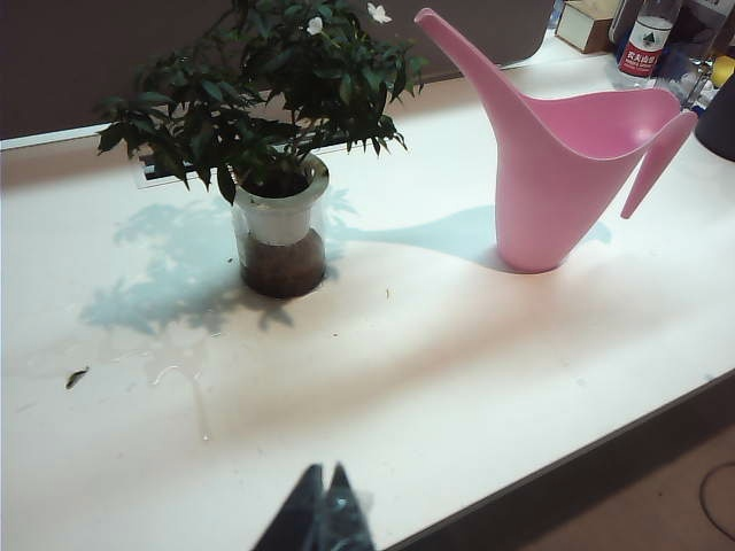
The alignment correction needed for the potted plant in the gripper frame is 5.2 cm left and 3.3 cm up.
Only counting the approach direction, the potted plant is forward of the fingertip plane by 39.6 cm.
